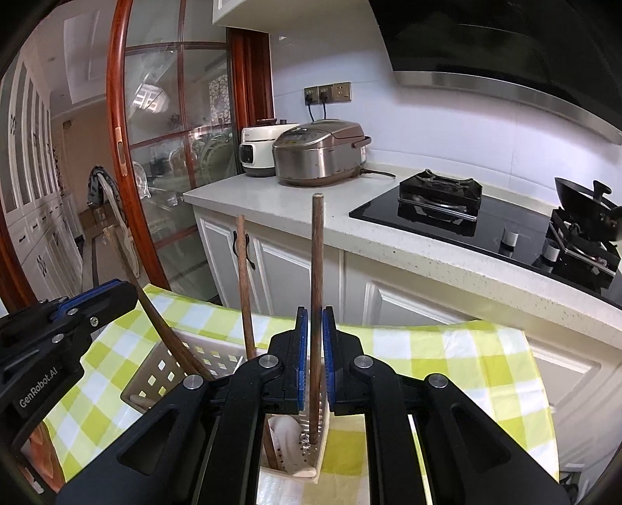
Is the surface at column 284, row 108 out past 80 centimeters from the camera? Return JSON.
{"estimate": true}
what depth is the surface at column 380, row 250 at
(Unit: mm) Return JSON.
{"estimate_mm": 412}
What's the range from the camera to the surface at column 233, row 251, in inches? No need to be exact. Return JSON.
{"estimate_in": 32}
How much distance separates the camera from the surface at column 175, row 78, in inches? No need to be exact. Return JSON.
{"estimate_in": 30}
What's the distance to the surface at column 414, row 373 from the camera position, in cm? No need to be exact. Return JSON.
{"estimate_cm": 28}
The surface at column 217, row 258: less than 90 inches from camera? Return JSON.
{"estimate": true}
